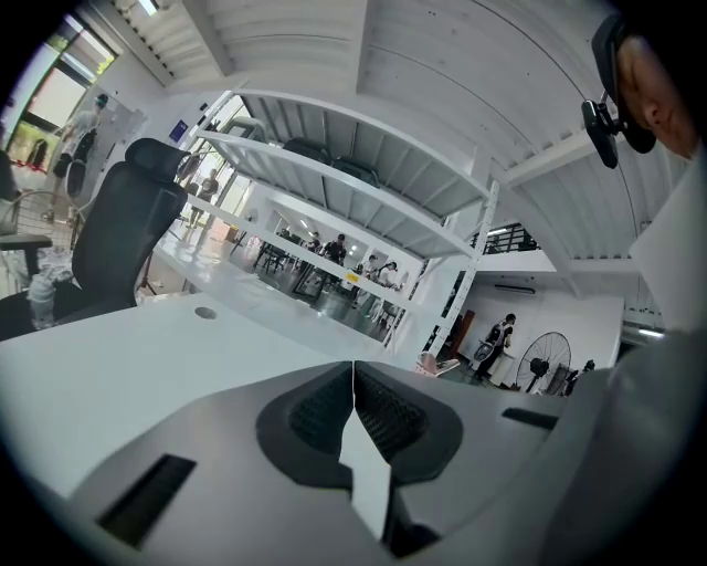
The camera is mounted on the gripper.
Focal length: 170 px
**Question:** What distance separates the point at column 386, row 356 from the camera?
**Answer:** I'd estimate 120.8 centimetres.

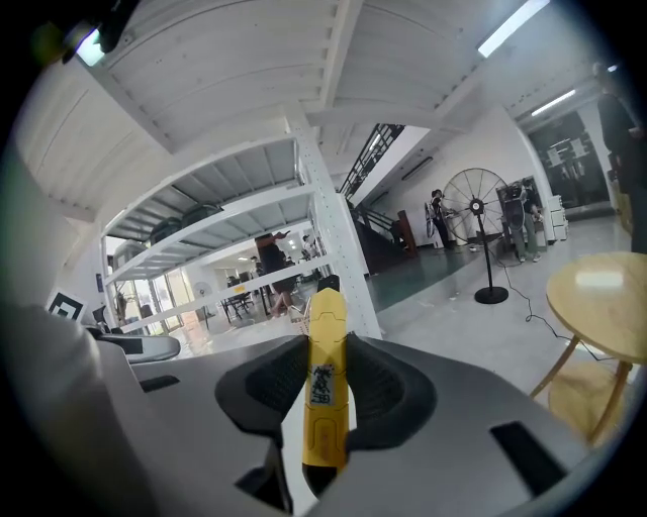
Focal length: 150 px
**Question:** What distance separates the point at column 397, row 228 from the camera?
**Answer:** I'd estimate 442.6 centimetres.

